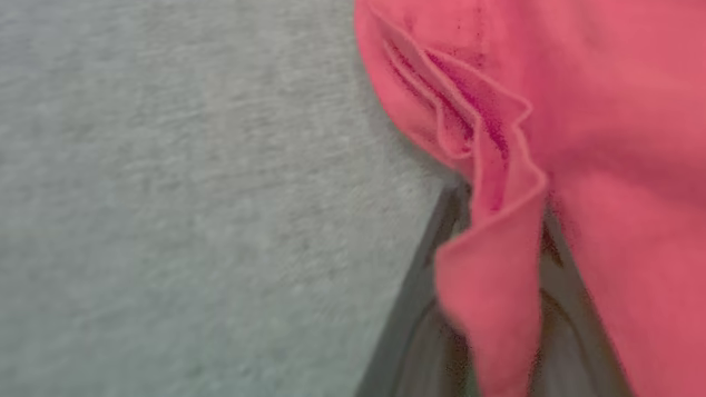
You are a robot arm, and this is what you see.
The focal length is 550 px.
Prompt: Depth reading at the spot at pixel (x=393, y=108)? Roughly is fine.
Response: It's about 11 centimeters away.

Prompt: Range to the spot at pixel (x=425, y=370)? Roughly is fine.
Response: It's 7 centimeters away.

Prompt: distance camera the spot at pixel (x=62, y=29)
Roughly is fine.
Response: Roughly 14 centimeters from the viewpoint.

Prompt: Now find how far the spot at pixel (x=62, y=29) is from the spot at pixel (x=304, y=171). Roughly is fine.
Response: roughly 7 centimeters

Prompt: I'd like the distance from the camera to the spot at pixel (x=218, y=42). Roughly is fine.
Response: The spot at pixel (x=218, y=42) sits about 13 centimeters away.

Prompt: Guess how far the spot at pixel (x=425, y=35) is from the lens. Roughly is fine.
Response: Looks like 12 centimeters.

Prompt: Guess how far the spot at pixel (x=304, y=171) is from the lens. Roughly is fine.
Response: I'd estimate 11 centimeters.

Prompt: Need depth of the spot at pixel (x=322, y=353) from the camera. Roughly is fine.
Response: The camera is 10 centimeters from the spot at pixel (x=322, y=353).

